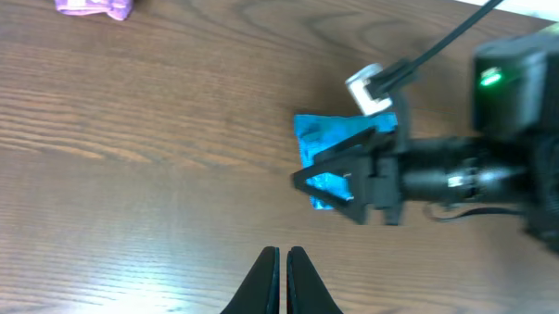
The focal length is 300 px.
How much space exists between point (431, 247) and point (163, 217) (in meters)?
0.399

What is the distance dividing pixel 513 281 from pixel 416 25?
45.7 centimetres

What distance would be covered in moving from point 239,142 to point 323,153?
169mm

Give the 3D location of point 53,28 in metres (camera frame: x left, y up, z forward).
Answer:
(0.311, 0.177, 0.411)

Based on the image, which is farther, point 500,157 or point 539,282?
point 539,282

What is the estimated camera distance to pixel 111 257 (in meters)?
0.379

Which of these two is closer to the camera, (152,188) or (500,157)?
(500,157)

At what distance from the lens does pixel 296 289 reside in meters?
0.066

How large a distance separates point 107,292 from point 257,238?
196mm

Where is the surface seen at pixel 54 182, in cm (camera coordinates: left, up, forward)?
(28.6, -3.3, 38.1)

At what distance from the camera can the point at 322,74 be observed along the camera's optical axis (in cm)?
47.6

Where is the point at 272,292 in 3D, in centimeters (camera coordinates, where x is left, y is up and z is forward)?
(0.2, -3.2, 7.0)

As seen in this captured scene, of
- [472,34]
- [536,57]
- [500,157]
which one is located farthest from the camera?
[472,34]

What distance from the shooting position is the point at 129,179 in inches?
15.67

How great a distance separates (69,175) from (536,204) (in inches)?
18.76

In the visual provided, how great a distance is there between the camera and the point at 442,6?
1.790 ft

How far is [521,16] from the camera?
0.578m

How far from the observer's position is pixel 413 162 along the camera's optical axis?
0.248 metres

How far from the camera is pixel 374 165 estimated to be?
0.249 m

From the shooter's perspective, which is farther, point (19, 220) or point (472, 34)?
point (472, 34)

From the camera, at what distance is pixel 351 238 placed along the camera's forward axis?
0.442 m

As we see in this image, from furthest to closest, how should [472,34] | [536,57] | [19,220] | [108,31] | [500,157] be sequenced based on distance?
[472,34] → [108,31] → [19,220] → [500,157] → [536,57]

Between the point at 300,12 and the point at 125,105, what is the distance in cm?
30.5
